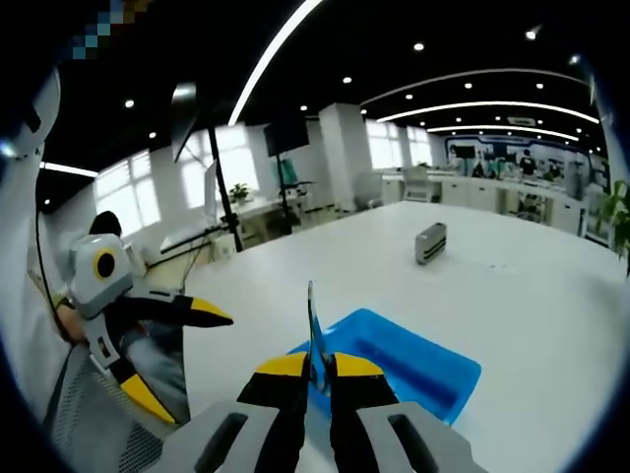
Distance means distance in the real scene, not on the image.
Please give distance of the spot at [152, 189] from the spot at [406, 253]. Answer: 173 in
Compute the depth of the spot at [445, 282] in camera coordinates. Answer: 14 in
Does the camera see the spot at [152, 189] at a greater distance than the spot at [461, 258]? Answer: Yes
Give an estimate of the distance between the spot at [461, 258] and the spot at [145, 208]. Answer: 180 in
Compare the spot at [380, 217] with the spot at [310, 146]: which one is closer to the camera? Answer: The spot at [380, 217]
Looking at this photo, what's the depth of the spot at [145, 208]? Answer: 116 in
